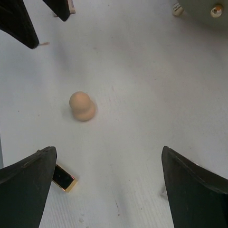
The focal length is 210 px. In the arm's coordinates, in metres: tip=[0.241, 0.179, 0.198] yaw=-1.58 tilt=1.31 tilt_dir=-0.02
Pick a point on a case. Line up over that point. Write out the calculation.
Case: pixel (64, 180)
Going straight down, the gripper lands at: (110, 188)
Offset right in the picture: about -0.067 m
Offset up in the picture: about 0.008 m
Picture right, in the arm's axes = (cos(yaw), sin(yaw)) = (cos(-1.58), sin(-1.58)) = (-0.009, -1.000)
Picture up, in the arm's axes = (-sin(yaw), cos(yaw)) = (1.000, -0.009)
Move = offset right * picture right + offset up * picture up = -0.067 * (-0.009, -1.000) + 0.008 * (1.000, -0.009) = (0.009, 0.067) m
Target = tip + move = (0.241, 0.179) + (0.009, 0.067) = (0.250, 0.246) m
Length of the move = sqrt(0.009^2 + 0.067^2) = 0.068 m
Already lined up (within 0.02 m)? 0.068 >= 0.02, so no
